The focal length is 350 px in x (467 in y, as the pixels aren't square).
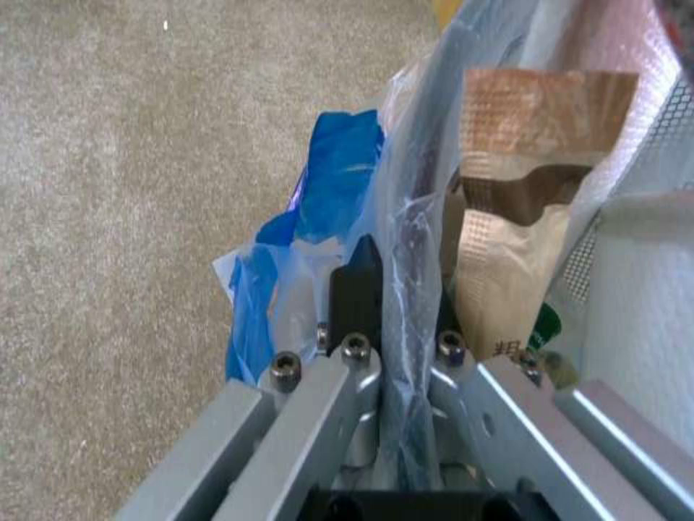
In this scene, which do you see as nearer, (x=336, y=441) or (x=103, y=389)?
(x=336, y=441)

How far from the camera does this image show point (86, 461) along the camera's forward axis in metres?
0.29

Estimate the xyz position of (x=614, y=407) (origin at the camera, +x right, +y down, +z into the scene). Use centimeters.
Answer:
(5.9, 2.4, 7.7)

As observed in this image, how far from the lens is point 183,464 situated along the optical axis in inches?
2.64

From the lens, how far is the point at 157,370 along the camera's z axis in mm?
331

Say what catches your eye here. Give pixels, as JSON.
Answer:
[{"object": "bag liner", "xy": [427, 145]}]

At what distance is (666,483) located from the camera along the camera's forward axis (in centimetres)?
6.3

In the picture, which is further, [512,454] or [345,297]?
[345,297]

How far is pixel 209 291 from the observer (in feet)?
1.20

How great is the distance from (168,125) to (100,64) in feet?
0.34

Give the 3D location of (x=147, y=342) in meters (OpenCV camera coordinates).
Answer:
(-0.190, 0.057, 0.336)

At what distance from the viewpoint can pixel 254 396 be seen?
83mm

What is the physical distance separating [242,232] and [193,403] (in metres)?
0.14

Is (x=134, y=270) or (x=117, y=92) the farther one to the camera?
(x=117, y=92)

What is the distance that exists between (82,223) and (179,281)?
0.11 metres

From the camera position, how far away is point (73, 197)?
36.0 centimetres

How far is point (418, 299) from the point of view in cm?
10.8

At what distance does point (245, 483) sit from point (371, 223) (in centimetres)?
9.0
